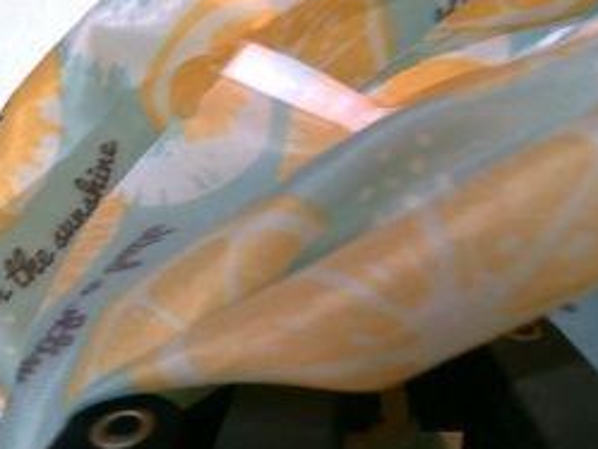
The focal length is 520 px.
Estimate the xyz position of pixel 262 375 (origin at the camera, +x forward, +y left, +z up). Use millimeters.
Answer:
(67, 5, -20)

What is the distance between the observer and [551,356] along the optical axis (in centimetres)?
6.6

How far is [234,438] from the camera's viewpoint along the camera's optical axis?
0.190 ft

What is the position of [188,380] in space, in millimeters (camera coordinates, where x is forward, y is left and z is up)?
(69, 14, -20)

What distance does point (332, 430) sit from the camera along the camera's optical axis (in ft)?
0.19

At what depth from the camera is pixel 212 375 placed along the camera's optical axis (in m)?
0.07

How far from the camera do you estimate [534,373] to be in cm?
6.3

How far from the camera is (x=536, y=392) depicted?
59 mm

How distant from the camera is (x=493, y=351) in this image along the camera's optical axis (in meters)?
0.07

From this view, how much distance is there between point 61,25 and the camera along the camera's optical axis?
0.548 feet

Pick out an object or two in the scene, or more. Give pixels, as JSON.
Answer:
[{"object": "citrus-print bag", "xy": [414, 262]}]

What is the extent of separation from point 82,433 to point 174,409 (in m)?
0.01
